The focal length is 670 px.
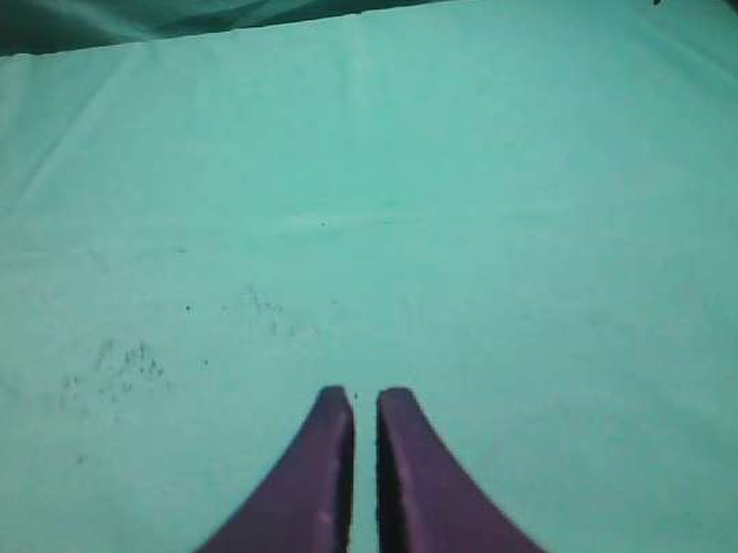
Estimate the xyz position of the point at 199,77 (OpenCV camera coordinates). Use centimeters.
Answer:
(-15.2, -17.8, 59.2)

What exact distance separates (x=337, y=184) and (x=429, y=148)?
6.8 centimetres

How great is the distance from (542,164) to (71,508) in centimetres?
31.0

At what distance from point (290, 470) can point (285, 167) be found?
384 mm

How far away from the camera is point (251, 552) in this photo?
0.069m

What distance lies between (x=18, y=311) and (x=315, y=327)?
17.3 cm

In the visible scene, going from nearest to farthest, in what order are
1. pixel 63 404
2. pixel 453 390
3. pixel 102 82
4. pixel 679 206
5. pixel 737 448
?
pixel 737 448, pixel 453 390, pixel 63 404, pixel 679 206, pixel 102 82

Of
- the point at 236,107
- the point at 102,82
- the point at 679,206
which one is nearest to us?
the point at 679,206

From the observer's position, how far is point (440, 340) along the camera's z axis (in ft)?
1.042

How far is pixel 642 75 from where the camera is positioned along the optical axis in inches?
18.76

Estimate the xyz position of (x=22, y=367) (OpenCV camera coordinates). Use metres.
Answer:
(-0.174, 0.045, 0.343)

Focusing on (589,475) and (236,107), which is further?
(236,107)

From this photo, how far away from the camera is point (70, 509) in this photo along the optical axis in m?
0.276

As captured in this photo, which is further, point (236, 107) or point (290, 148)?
point (236, 107)

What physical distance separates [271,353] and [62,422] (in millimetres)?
98

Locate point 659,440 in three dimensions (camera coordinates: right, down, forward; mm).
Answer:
(111, 62, 264)

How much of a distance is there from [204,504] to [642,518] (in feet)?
0.532

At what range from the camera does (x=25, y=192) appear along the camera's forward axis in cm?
47.7

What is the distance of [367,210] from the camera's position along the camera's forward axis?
40.4 centimetres

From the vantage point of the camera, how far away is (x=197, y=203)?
436 mm

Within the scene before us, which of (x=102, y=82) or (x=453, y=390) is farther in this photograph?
(x=102, y=82)

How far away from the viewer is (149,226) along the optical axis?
1.392 feet

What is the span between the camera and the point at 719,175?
1.244ft
